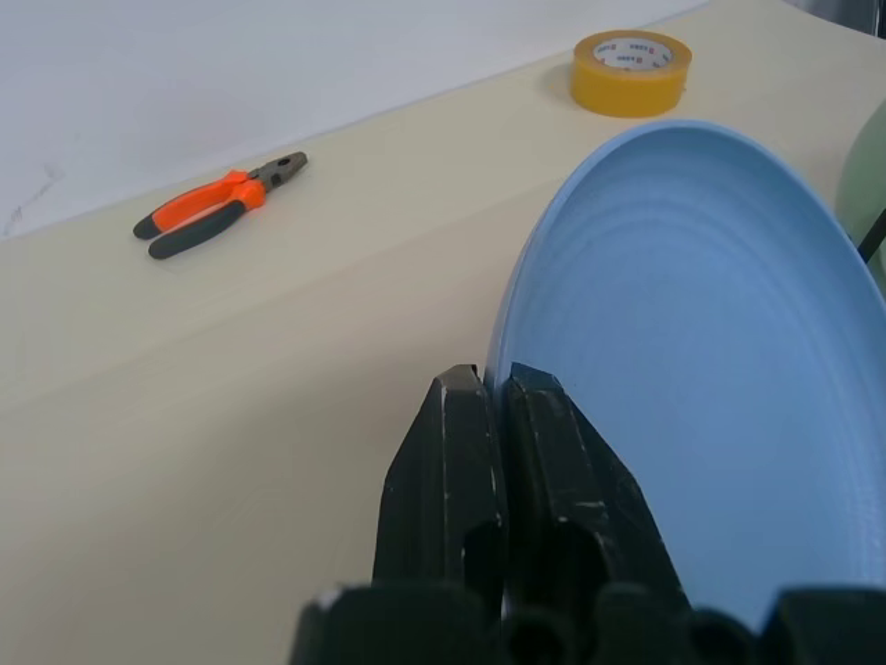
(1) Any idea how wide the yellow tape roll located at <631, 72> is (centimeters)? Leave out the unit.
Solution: 9.7
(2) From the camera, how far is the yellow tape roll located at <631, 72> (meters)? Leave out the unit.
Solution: 0.462
